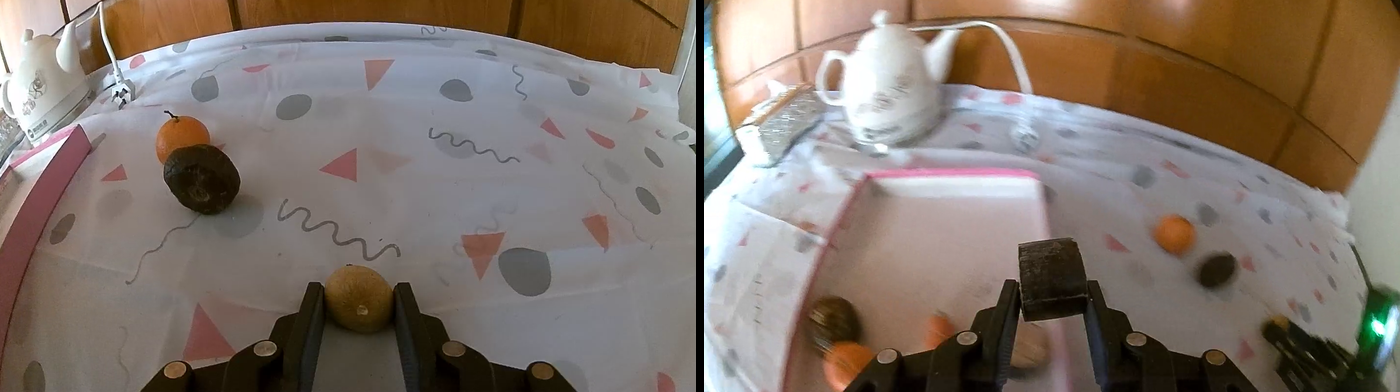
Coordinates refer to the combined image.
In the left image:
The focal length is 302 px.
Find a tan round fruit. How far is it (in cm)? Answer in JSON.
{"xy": [359, 302], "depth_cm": 10.7}
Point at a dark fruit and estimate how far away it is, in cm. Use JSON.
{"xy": [202, 178], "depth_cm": 14.0}
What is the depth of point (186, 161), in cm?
13.8
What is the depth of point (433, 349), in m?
0.078
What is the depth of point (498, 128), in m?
0.211
